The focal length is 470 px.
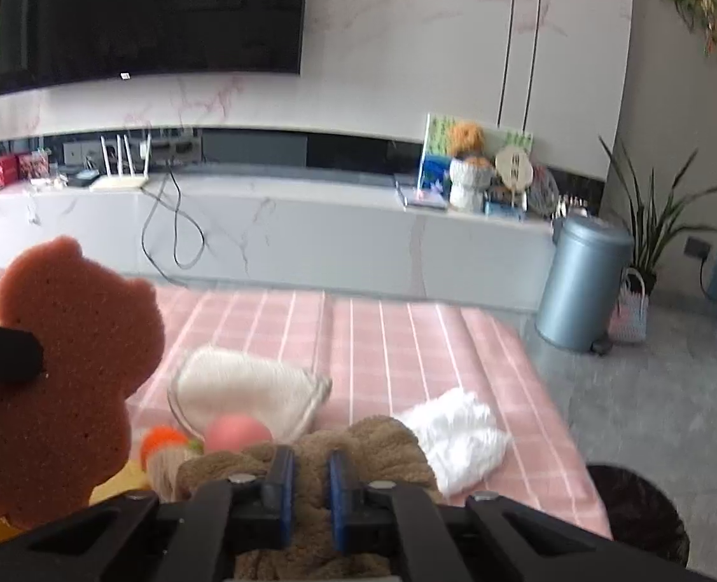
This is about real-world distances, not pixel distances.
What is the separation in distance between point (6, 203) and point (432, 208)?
1.566m

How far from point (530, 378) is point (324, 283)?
1133 millimetres

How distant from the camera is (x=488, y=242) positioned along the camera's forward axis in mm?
1546

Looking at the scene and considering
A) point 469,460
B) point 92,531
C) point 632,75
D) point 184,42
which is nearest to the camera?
point 92,531

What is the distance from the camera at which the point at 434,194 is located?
1684 millimetres

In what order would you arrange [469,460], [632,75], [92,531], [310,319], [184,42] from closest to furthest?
[92,531] < [469,460] < [310,319] < [184,42] < [632,75]

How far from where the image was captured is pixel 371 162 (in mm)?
1710

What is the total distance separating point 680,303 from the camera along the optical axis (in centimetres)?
194.1

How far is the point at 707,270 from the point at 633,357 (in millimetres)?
915

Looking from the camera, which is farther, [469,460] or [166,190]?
[166,190]

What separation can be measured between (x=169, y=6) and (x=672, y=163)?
2.033 meters

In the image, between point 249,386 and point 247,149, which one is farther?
point 247,149

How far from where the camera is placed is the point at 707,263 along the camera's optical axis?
6.117 feet

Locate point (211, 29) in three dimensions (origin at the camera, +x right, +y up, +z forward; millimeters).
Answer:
(-463, 896, 1374)

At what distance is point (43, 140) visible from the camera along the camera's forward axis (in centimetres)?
159.2

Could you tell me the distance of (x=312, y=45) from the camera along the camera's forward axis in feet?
4.947

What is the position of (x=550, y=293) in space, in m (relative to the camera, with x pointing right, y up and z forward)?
(0.635, 0.003, 1.487)

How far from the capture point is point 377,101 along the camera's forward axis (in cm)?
159.9

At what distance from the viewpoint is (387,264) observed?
1578 millimetres

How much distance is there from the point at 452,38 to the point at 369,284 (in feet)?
3.083

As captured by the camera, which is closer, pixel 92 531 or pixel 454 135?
pixel 92 531

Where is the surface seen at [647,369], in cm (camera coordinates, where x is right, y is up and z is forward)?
(100.3, -23.6, 140.8)

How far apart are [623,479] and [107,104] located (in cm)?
194.5
